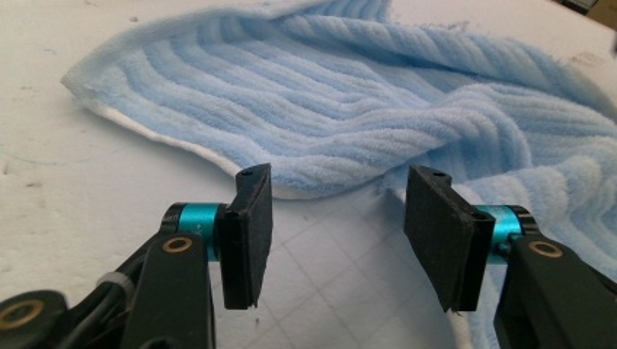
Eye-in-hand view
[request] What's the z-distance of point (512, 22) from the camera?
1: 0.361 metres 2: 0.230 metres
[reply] 1
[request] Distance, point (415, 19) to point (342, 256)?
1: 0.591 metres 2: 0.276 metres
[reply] 2
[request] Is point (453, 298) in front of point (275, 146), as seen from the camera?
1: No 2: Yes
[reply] 2
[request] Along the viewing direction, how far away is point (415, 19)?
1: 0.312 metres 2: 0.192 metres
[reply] 1
